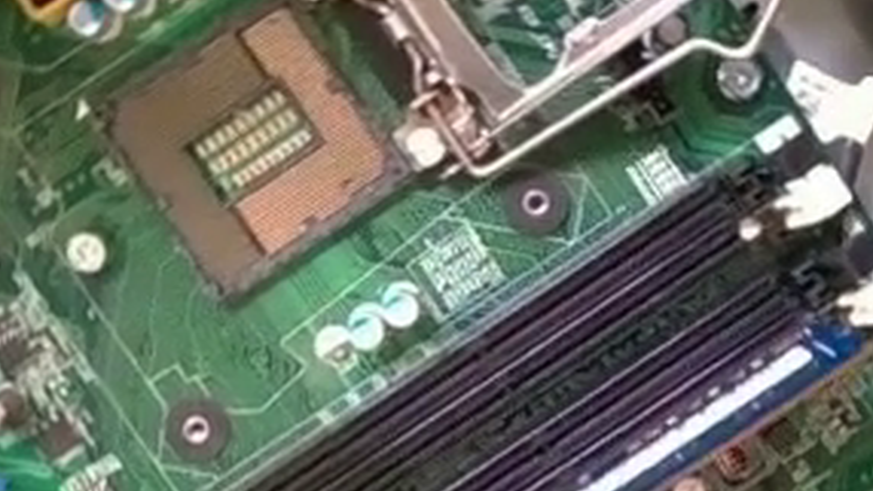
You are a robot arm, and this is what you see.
Am I right that the square processor socket seen at (254, 147) is wider than 1 inch? Answer yes or no.
Answer:
Yes.
I'd like the distance from the camera to the square processor socket seen at (254, 147). I need it in inches.
Answer:
Maybe 8.6 inches.
